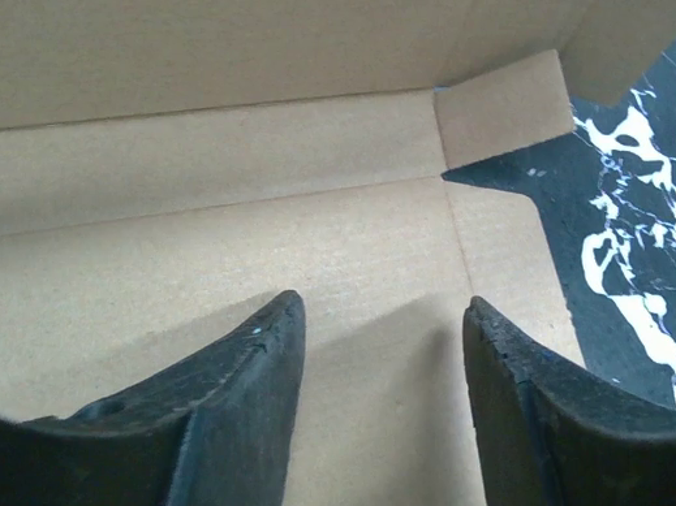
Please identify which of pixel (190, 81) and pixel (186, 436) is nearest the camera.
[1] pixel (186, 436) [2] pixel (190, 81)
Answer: 1
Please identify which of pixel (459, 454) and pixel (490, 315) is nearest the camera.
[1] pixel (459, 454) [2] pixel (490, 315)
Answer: 2
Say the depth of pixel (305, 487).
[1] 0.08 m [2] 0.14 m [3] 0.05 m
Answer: 2
